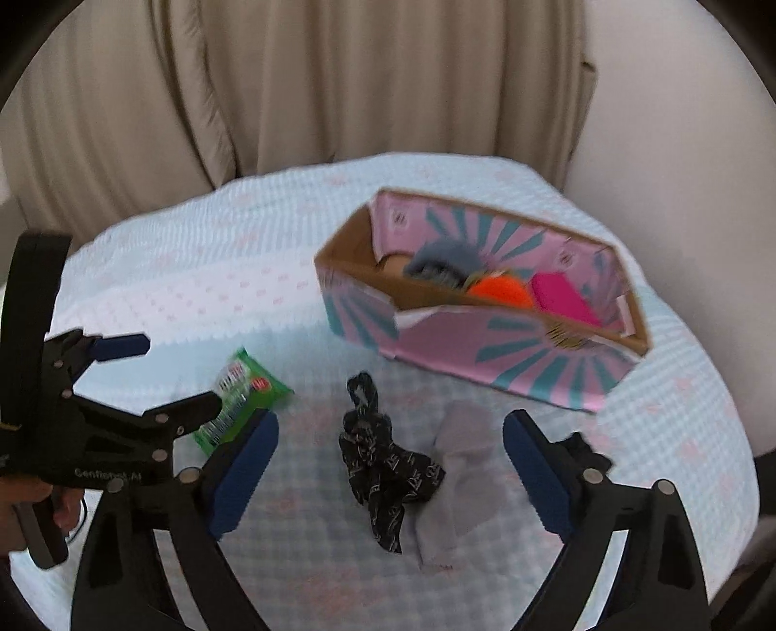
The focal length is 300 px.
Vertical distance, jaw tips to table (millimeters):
124
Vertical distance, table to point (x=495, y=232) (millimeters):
71
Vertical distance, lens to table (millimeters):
245
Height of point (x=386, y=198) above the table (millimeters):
89
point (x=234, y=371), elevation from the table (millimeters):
36
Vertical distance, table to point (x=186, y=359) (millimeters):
0
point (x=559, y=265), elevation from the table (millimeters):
51
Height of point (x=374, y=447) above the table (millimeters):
34
